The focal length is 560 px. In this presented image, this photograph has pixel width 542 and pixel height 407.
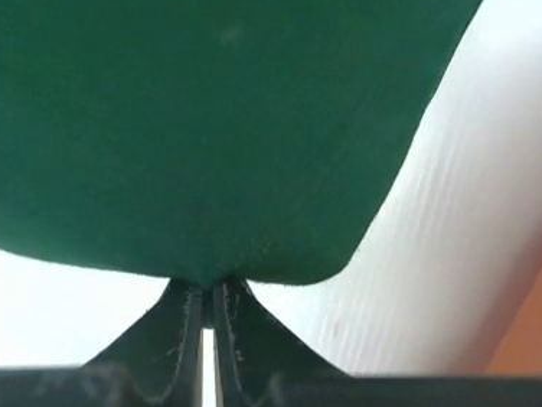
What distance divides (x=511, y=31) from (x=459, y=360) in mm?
152

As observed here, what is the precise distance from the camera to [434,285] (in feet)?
0.893

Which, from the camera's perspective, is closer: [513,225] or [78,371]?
[78,371]

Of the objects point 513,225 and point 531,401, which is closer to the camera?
point 531,401

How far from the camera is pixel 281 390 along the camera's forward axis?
0.111 feet

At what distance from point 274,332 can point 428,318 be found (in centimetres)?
19.9

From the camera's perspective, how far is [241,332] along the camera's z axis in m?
0.092

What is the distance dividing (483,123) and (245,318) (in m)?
0.196

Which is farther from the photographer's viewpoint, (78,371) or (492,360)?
(492,360)

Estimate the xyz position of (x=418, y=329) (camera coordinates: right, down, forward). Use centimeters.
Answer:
(7.0, 6.0, 27.6)

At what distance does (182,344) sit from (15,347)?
0.751ft

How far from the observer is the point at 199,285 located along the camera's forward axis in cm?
11.8

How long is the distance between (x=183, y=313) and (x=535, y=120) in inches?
8.43

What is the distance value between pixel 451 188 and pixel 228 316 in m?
0.189

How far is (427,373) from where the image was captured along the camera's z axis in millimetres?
273

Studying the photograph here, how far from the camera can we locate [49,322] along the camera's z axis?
0.899 ft

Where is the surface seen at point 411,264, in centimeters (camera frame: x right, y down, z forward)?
(6.5, 2.9, 27.0)

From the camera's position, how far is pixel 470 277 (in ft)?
0.892

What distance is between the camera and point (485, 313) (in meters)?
0.275

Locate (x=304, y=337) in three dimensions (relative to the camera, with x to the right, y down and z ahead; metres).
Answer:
(0.016, 0.065, 0.277)

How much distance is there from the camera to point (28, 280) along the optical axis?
270mm
